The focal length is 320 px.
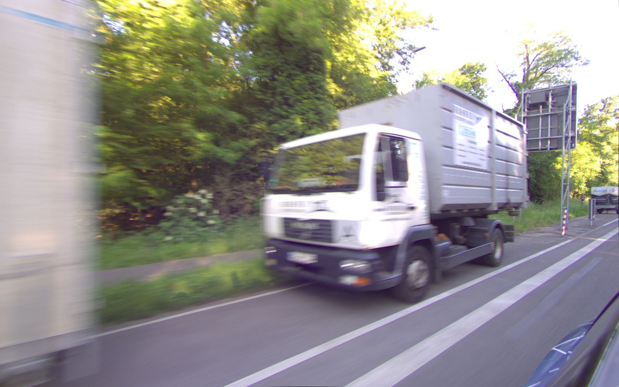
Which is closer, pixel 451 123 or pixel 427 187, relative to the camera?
pixel 427 187

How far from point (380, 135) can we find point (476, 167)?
2802mm

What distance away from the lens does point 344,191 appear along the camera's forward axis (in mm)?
4117

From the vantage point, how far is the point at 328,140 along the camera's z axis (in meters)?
4.71

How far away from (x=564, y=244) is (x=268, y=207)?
9.20m

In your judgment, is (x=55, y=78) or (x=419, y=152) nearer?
(x=55, y=78)

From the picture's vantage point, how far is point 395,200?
13.9 feet

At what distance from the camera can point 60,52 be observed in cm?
216

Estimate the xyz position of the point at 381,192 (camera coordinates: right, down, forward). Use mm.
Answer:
(941, 27, 3971)

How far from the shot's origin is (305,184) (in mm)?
4745

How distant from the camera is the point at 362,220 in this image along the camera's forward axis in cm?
386

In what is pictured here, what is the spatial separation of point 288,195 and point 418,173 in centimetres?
195

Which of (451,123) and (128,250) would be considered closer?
(451,123)

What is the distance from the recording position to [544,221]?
15.5 m

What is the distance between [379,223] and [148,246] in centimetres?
713

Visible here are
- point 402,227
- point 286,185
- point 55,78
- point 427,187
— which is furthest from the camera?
point 286,185

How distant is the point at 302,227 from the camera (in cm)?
458

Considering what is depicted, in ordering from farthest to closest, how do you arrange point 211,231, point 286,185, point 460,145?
point 211,231 > point 460,145 > point 286,185

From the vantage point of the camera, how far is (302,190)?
4.70 meters

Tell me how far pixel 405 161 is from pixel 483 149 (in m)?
2.84

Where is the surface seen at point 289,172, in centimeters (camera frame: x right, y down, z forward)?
(-29, -30, 572)

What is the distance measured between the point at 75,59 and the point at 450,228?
6.06 meters

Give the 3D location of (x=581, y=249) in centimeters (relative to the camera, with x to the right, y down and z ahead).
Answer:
(740, 155, 857)
